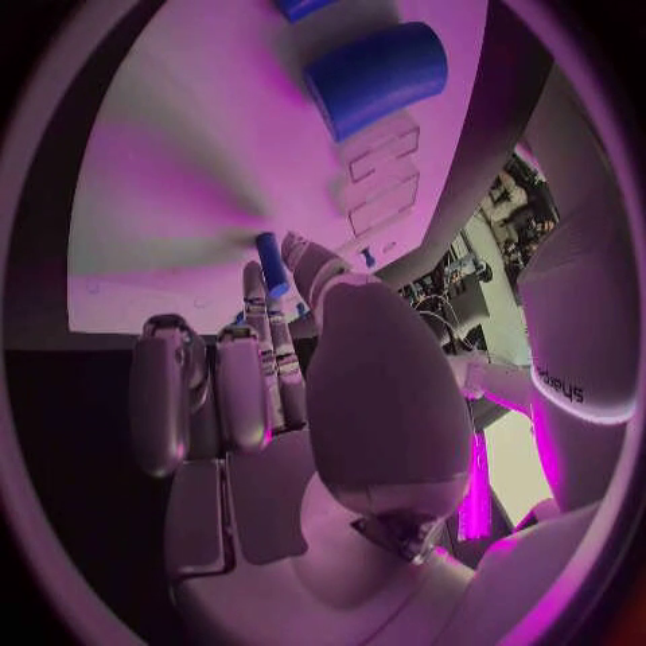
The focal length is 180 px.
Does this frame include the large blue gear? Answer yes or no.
No
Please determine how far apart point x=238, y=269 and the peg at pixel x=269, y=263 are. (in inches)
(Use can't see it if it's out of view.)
Around 2.3 inches
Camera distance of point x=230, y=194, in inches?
Around 3.6 inches
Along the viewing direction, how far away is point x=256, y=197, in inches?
Around 4.1 inches
